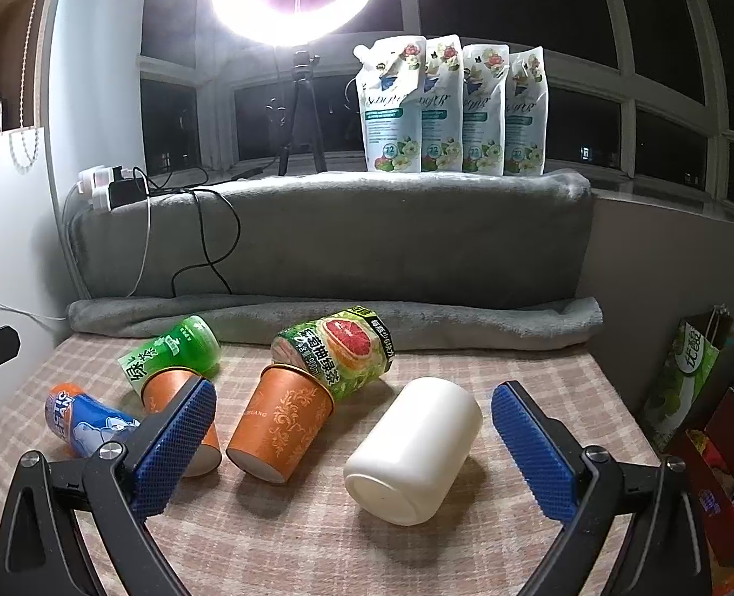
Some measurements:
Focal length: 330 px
> Distance between the spot at pixel (292, 353) and the spot at pixel (82, 422) please
[millimetres] Tell me briefly.
Roughly 201 mm in a straight line.
> How much extra depth does the spot at pixel (583, 60) have over the spot at pixel (494, 56)? [millimetres] Tell me briefly.
By about 408 mm.
> Say the depth of the spot at pixel (82, 422). [millimetres] Tell me briefly.
Around 186 mm.
> Give an estimate of the distance between the spot at pixel (182, 538) and the spot at pixel (420, 273). [millimetres] Answer in a sentence.
My estimate is 367 mm.
> Where along the depth axis is the spot at pixel (420, 273), counting from the camera? [millimetres] Tell me briefly.
Maybe 398 mm.
> The spot at pixel (292, 353) — depth? [millimetres] Tell me briefly.
270 mm, roughly.
> what is distance between the spot at pixel (583, 60) and the spot at pixel (494, 56)
[millimetres] Answer in a sentence.
I'd say 882 mm.
